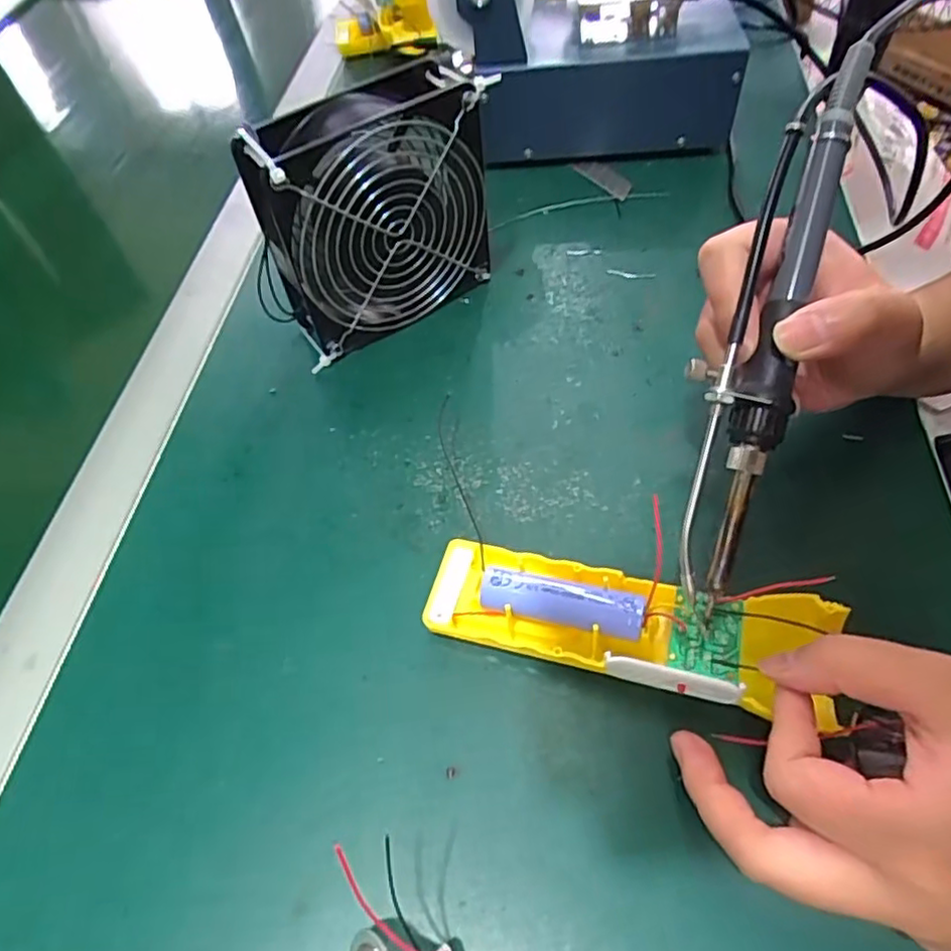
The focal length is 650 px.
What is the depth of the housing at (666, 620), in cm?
26.7
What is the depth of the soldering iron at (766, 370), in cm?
23.5
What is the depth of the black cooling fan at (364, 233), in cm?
36.4
